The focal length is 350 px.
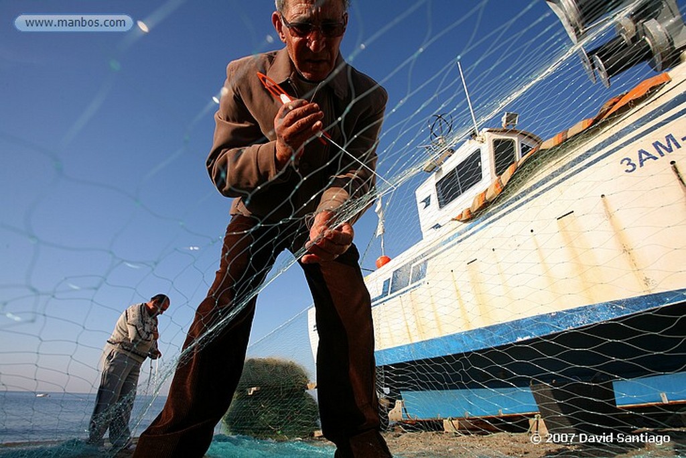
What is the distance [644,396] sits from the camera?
2.58 m

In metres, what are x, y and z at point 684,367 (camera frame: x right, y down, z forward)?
(2.35, 0.95, 2.40)

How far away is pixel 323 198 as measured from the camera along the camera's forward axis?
3.17 ft

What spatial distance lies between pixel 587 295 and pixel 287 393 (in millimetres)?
3427

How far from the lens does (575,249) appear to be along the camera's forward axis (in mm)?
2480

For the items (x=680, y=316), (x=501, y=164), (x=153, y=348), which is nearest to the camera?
(x=680, y=316)

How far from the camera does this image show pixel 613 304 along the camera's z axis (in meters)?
2.26

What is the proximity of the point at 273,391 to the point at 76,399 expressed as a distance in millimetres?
3344

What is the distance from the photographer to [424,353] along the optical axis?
4.23m

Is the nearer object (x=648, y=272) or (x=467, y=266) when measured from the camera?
(x=648, y=272)

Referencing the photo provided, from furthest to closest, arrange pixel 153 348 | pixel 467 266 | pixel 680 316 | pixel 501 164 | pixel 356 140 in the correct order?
1. pixel 501 164
2. pixel 467 266
3. pixel 153 348
4. pixel 680 316
5. pixel 356 140

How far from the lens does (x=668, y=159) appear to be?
2027 mm

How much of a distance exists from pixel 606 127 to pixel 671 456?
1.98 meters

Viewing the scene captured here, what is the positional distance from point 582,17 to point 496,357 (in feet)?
9.56

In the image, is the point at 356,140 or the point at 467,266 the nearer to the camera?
the point at 356,140

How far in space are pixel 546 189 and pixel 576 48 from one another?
1470mm

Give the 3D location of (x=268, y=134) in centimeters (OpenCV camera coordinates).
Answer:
(-21, -26, 96)

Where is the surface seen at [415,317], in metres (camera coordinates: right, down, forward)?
(0.92, 1.13, 4.47)

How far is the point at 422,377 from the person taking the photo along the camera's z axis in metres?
4.81

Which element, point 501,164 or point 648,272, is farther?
point 501,164

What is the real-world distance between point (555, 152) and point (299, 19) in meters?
2.66

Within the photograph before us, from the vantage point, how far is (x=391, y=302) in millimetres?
5035

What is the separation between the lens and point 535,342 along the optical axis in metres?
2.94
